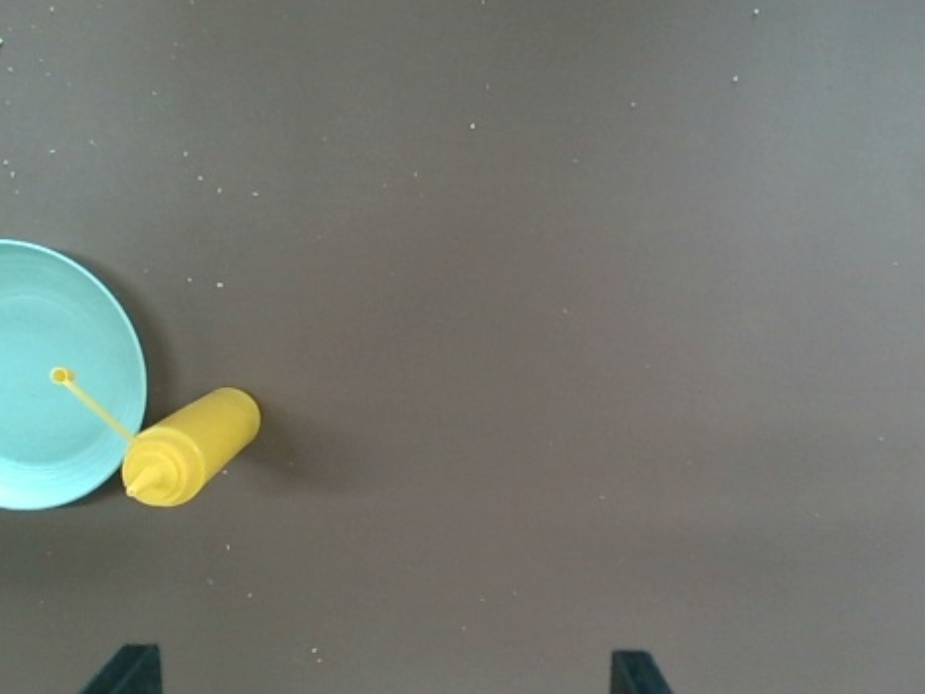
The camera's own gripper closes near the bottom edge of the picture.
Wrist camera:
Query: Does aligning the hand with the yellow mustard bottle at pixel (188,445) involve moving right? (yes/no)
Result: no
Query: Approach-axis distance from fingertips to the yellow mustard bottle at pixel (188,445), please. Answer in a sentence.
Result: That'd be 27.8 centimetres.
